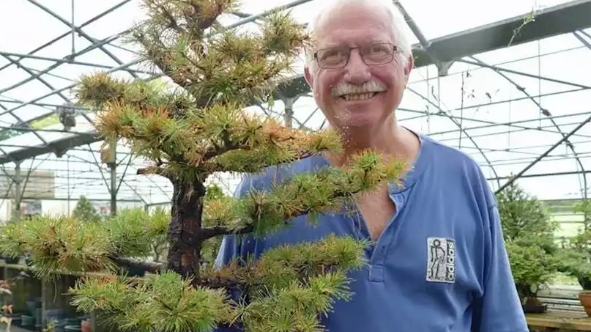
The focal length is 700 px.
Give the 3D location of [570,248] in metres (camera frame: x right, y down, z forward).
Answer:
(1.56, 0.46, 4.10)

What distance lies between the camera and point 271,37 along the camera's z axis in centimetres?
112

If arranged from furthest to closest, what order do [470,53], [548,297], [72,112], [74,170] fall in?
[74,170] → [72,112] → [470,53] → [548,297]

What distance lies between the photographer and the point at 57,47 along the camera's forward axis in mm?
7835

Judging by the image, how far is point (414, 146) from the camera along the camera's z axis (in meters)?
1.39

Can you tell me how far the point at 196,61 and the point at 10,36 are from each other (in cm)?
749

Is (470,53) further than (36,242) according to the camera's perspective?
Yes

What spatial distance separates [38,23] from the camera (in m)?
7.34

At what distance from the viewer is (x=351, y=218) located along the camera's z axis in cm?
126

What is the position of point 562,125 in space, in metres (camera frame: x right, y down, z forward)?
(3.85, -0.59, 10.32)

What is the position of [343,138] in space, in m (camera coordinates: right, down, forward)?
(0.08, -0.05, 1.22)

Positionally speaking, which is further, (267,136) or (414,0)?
(414,0)

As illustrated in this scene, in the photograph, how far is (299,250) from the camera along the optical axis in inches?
43.9

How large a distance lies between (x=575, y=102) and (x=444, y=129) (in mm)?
2628

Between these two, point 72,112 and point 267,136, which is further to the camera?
point 72,112

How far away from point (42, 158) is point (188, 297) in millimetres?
15475

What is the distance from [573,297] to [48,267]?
437 cm

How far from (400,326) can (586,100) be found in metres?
9.20

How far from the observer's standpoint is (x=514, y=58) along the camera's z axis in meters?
8.22

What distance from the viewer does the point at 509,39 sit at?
5.70 meters

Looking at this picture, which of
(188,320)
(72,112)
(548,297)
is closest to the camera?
(188,320)

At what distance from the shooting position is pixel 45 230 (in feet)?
3.24

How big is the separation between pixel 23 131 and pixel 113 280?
11331mm
